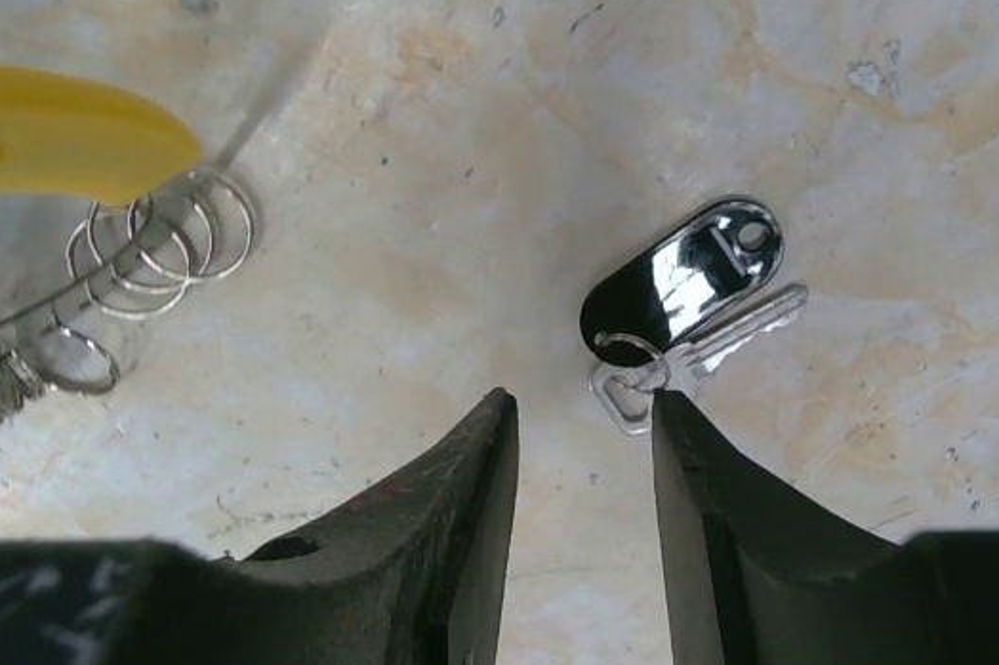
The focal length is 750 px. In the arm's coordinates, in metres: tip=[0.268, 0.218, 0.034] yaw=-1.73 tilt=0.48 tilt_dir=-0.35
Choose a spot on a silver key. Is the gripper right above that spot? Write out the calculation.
Silver key: pixel (622, 389)
Where the gripper would land: (580, 350)
Offset right in the image ≈ 0.009 m
Offset up in the image ≈ -0.011 m
Image right, in the arm's axes = (cos(yaw), sin(yaw)) = (cos(-1.73), sin(-1.73)) = (-0.159, -0.987)
Image up, in the arm's axes = (-sin(yaw), cos(yaw)) = (0.987, -0.159)
Move = offset right × image right + offset up × image up = 0.009 × (-0.159, -0.987) + (-0.011) × (0.987, -0.159) = (-0.012, -0.007) m
New position = tip + move = (0.268, 0.218) + (-0.012, -0.007) = (0.256, 0.211) m
Length of the move = √((-0.012)² + (-0.007)²) = 0.014 m
Lined up (within 0.02 m)? 0.014 < 0.02, so yes
